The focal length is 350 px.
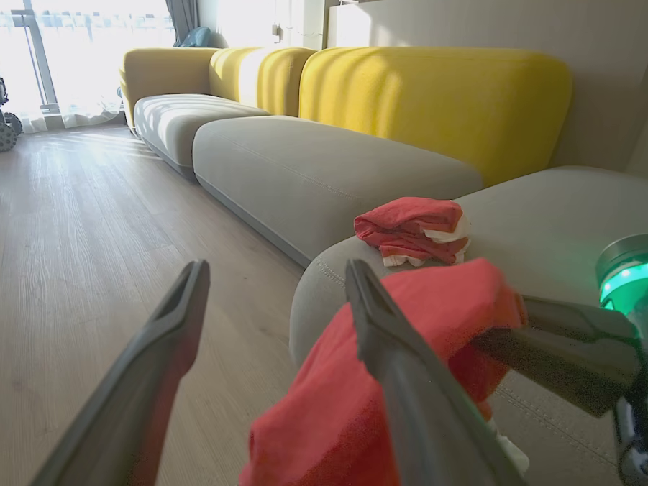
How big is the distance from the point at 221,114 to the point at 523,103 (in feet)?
4.342

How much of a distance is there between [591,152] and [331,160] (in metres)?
0.866

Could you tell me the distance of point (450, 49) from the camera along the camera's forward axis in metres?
1.219

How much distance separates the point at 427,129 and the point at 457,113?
114 millimetres

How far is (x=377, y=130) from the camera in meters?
1.440

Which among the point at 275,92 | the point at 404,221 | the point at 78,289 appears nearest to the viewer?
the point at 404,221

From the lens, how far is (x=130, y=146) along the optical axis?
2.511m

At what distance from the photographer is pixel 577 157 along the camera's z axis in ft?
4.071

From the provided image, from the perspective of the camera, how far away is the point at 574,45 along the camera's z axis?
45.20 inches

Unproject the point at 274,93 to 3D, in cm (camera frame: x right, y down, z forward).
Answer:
(-28.8, -86.5, 197.8)

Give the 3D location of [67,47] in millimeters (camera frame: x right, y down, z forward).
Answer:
(-2303, -1772, 2816)

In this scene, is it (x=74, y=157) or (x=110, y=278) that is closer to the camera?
(x=110, y=278)

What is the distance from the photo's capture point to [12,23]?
8.270ft

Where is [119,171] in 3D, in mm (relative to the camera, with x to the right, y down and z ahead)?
(-1242, -434, 1993)

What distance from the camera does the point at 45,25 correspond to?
8.741ft

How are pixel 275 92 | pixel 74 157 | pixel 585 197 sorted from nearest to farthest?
pixel 585 197 → pixel 275 92 → pixel 74 157

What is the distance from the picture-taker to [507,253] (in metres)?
0.593

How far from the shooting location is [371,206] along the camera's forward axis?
34.75 inches

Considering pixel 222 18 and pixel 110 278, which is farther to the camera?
pixel 222 18

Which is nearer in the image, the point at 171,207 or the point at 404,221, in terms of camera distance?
the point at 404,221

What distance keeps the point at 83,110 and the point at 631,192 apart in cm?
391.6

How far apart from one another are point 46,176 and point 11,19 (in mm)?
1888

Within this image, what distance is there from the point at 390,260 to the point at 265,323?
51.0 centimetres
